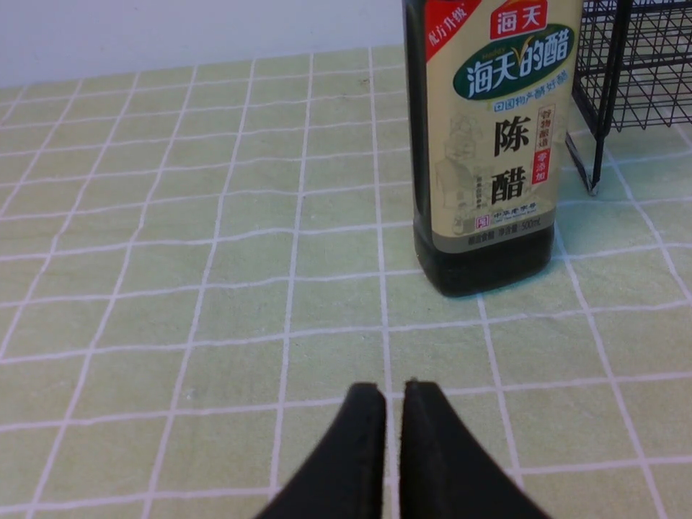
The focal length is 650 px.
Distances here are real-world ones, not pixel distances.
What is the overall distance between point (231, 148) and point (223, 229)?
0.287ft

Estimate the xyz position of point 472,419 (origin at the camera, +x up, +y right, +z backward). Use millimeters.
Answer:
(-67, 53, -272)

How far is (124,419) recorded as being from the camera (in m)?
0.291

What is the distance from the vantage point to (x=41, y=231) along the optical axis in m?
0.402

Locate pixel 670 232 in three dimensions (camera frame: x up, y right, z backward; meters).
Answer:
(0.015, 0.175, -0.344)

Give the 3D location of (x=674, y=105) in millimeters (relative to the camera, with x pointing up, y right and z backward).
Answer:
(100, 213, -415)

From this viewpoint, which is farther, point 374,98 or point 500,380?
point 374,98

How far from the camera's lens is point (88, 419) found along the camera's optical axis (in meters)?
0.293

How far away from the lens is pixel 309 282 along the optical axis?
34.4 cm

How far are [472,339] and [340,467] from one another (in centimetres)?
22.8

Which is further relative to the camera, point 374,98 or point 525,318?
point 374,98

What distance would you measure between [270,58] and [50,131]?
0.591ft

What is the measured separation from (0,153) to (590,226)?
402mm

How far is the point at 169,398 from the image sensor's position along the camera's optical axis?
0.297 metres

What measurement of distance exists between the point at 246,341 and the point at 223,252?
7.1 cm

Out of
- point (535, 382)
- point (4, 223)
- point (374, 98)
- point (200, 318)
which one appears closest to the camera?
point (535, 382)

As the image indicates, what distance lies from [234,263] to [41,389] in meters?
0.111

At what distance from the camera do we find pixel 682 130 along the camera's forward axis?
0.413 metres

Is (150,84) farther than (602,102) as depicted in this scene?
Yes

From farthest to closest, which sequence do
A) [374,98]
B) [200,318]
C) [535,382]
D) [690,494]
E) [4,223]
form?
1. [374,98]
2. [4,223]
3. [200,318]
4. [535,382]
5. [690,494]

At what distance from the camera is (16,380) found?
314mm

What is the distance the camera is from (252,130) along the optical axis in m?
0.468

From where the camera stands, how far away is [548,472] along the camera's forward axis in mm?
250
